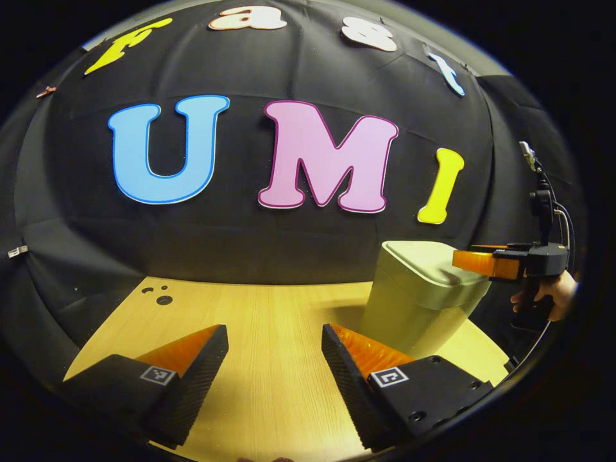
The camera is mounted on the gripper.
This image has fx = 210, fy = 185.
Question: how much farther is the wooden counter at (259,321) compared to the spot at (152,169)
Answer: Approximately 5.1 inches.

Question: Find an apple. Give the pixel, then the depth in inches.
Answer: I can't spot any apple.

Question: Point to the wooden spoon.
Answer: There isn't a wooden spoon in this view.

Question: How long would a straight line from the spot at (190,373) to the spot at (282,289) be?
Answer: 23.6 inches

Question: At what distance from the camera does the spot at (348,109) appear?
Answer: Somewhere near 16.8 inches.

